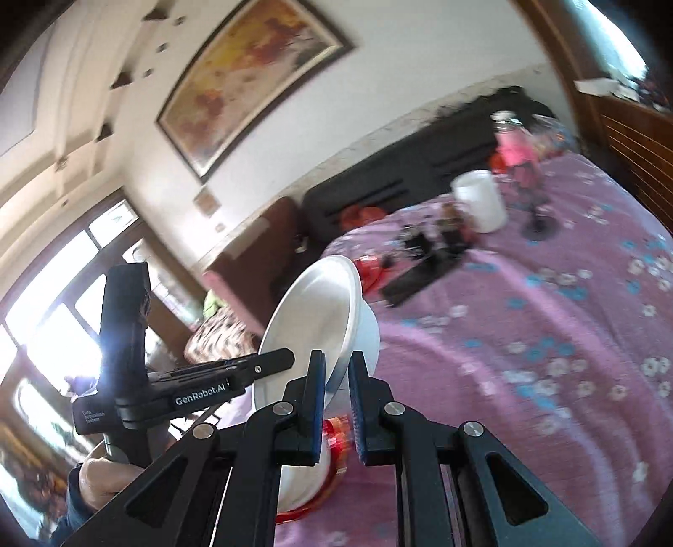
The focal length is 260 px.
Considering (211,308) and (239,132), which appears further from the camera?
(211,308)

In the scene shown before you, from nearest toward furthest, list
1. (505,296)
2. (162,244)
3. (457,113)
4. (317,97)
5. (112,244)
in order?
(505,296), (457,113), (317,97), (112,244), (162,244)

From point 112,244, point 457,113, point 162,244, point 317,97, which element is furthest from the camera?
point 162,244

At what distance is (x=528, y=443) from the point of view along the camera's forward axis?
0.538ft

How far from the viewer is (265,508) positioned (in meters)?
0.042

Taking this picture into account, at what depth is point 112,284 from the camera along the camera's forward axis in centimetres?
11.7

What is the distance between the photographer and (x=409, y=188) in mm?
1424

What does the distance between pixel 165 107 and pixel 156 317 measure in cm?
246.0

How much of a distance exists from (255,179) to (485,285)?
2161mm

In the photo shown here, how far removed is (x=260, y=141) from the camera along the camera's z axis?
1790 mm

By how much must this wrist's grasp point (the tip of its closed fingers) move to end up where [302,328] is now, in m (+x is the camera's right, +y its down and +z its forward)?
(-0.025, -0.005, 0.084)

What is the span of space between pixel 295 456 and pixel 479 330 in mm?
323

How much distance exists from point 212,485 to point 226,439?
1.7 cm

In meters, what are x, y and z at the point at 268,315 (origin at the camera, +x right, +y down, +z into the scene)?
(-0.411, 0.162, 1.656)

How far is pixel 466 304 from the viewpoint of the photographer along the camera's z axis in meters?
0.359

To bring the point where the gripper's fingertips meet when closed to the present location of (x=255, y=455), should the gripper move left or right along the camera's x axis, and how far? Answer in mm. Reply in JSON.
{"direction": "left", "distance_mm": 22}

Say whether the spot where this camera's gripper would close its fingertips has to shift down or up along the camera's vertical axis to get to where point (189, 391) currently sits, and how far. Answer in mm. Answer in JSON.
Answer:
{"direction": "down", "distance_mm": 19}

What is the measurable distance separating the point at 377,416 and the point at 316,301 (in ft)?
0.446

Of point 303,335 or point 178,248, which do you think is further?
point 178,248

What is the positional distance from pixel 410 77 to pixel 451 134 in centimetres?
48.7

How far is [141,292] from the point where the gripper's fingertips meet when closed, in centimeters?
12.7

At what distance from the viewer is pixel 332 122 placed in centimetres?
154.5

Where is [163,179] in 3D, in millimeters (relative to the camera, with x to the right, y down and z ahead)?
(-1963, -1300, 2339)

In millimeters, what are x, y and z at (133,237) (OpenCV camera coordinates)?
(-2629, -703, 2626)

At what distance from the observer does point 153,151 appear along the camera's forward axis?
210.3 centimetres

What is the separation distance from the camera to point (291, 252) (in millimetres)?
1879
